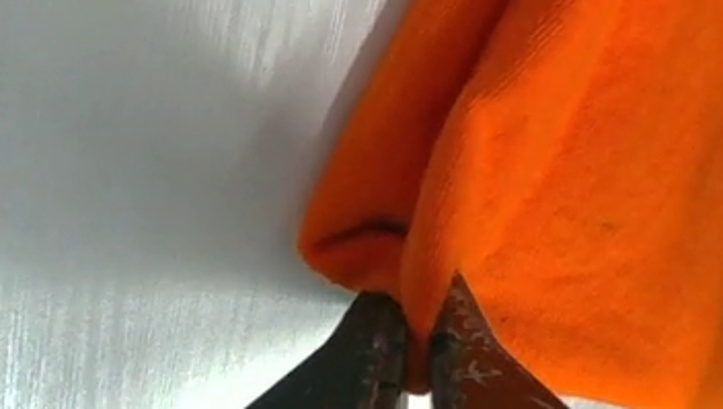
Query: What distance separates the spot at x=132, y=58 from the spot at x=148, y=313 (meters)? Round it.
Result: About 0.04 m.
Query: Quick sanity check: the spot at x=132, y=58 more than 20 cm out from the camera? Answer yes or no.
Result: No.
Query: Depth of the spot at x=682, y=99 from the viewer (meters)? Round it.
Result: About 0.17 m.
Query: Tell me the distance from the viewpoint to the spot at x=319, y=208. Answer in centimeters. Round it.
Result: About 13 cm.
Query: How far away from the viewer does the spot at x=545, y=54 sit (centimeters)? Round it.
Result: About 14 cm.
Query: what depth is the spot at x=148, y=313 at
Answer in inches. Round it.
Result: About 5 in.
